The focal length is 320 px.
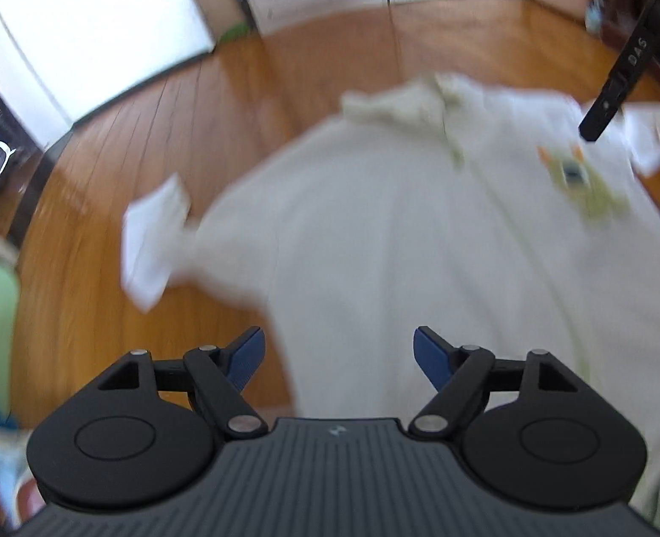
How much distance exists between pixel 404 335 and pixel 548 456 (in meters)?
0.232

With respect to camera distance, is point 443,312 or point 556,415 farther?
point 443,312

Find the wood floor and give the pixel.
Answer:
[141, 165]

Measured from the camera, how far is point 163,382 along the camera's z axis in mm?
87

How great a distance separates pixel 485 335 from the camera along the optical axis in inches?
10.11

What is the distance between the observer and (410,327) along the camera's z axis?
0.277m

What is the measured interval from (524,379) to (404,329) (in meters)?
0.204

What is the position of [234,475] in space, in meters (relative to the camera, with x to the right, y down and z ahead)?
(-0.018, 0.039, 0.048)

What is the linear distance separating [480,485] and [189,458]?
0.185ft

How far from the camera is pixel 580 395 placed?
0.060 m

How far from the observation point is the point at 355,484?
0.047 metres

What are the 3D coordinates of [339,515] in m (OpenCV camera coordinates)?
(0.001, 0.041, 0.041)

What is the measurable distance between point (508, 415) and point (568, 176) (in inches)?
15.87

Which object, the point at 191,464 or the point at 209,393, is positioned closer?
the point at 191,464

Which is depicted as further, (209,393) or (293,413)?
(293,413)

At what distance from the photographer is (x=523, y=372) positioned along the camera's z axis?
84mm

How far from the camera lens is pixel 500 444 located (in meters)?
0.051

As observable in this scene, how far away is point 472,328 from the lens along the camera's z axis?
263 millimetres
